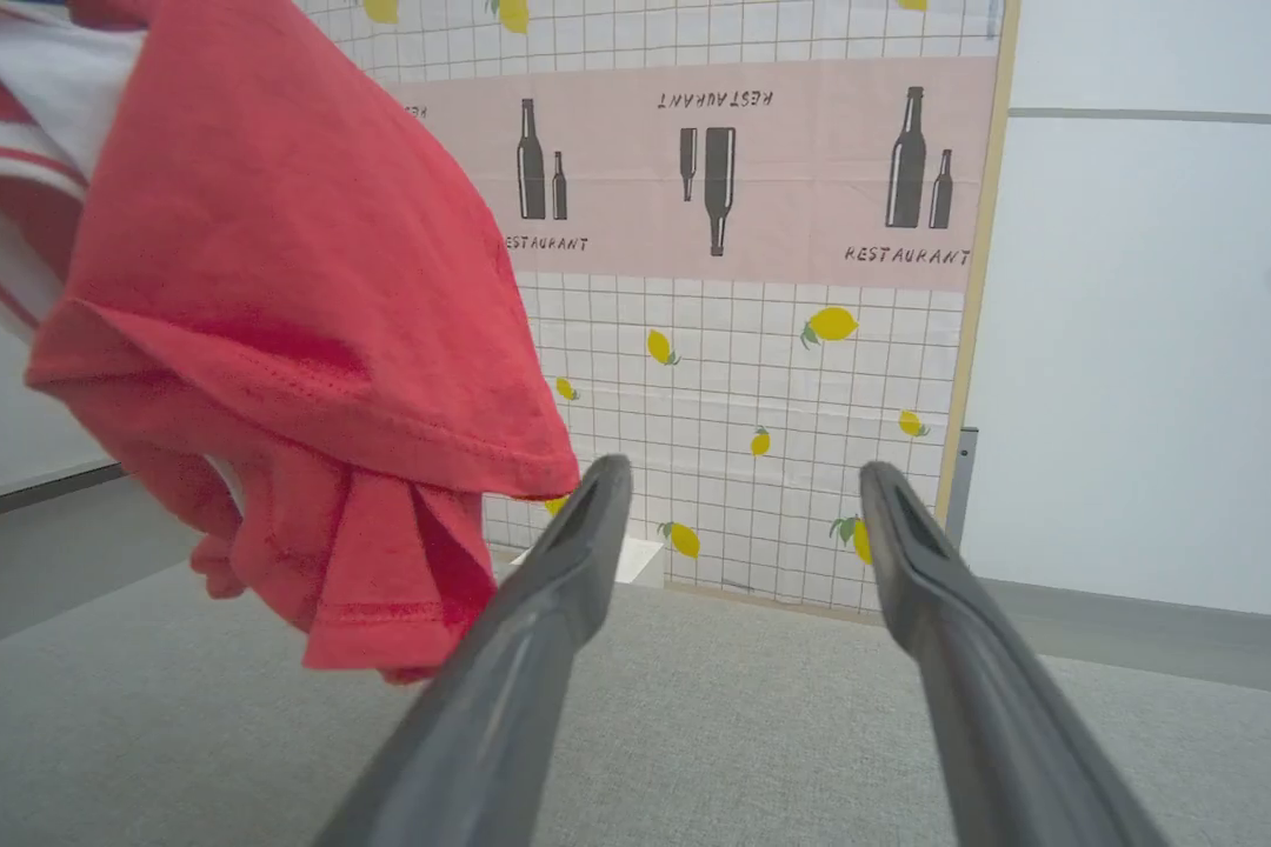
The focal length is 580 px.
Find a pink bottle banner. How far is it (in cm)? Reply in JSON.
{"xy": [784, 172], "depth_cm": 84.2}
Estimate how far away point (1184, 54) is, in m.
0.777
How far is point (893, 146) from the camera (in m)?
0.799
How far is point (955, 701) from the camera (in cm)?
6.9
